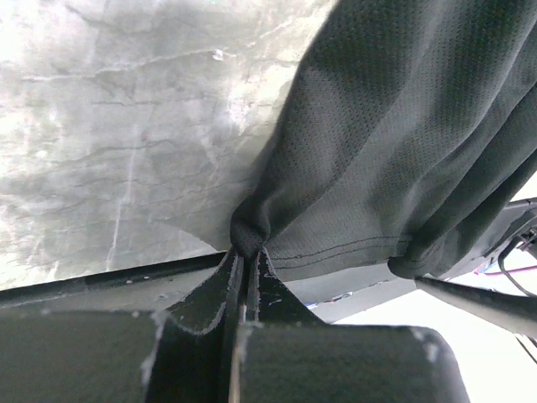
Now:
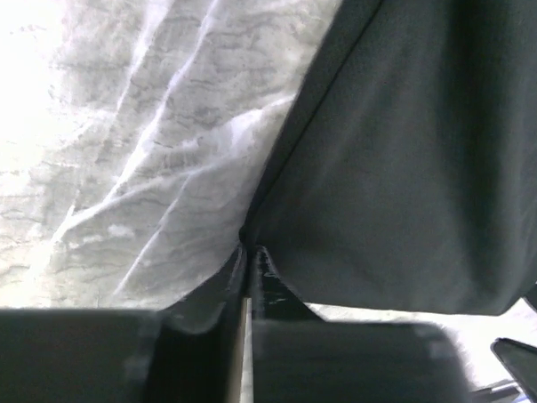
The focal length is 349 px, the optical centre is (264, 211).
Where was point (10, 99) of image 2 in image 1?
out of view
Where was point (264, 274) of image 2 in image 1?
on the gripper
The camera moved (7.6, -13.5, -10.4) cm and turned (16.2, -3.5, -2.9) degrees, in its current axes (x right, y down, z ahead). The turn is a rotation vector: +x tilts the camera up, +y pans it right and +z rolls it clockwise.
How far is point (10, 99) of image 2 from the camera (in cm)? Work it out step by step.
In image 1: out of view, so can't triangulate
Depth by eye: about 9.1 cm
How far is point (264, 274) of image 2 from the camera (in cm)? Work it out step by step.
In image 1: it moves with the camera, so can't triangulate
Depth by eye: about 10.6 cm
